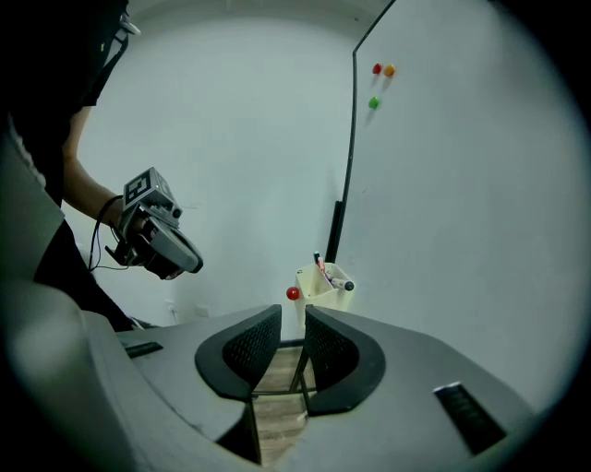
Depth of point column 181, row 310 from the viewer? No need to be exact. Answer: Approx. 28 in
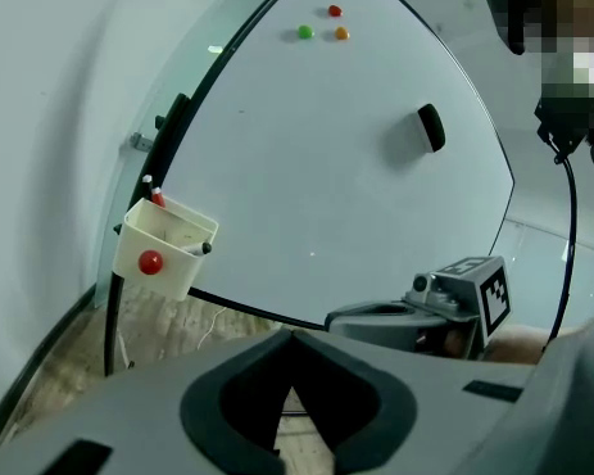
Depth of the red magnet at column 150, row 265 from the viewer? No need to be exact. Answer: Approx. 8 in
